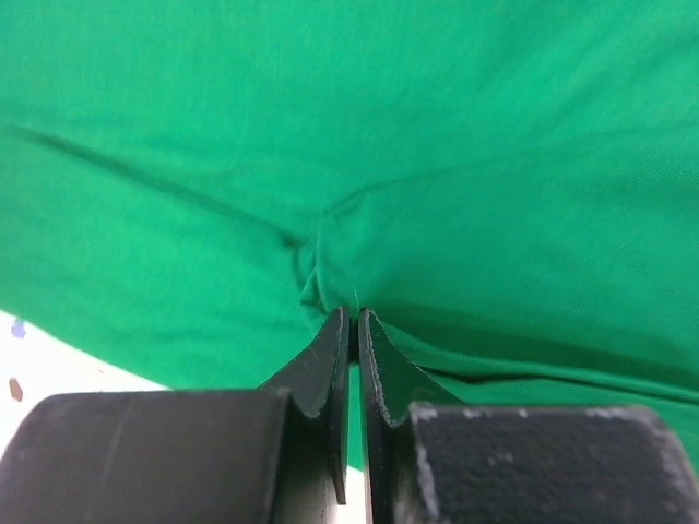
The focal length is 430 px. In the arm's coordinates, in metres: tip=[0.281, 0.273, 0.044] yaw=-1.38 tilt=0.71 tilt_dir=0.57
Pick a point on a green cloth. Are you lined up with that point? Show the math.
Green cloth: pixel (226, 169)
Spot straight below the gripper: (374, 299)
Error right in the picture: about -0.063 m
Error up in the picture: about 0.051 m
Picture right, in the arm's axes = (cos(yaw), sin(yaw)) = (cos(-1.38), sin(-1.38)) = (0.190, -0.982)
Picture up, in the arm's axes = (-sin(yaw), cos(yaw)) = (0.982, 0.190)
Move = error right * picture right + error up * picture up = -0.063 * (0.190, -0.982) + 0.051 * (0.982, 0.190) = (0.038, 0.072) m
Target = tip + move = (0.281, 0.273) + (0.038, 0.072) = (0.319, 0.345) m
Distance to move = sqrt(0.038^2 + 0.072^2) = 0.081 m
Lined up (within 0.02 m)? 0.081 >= 0.02, so no
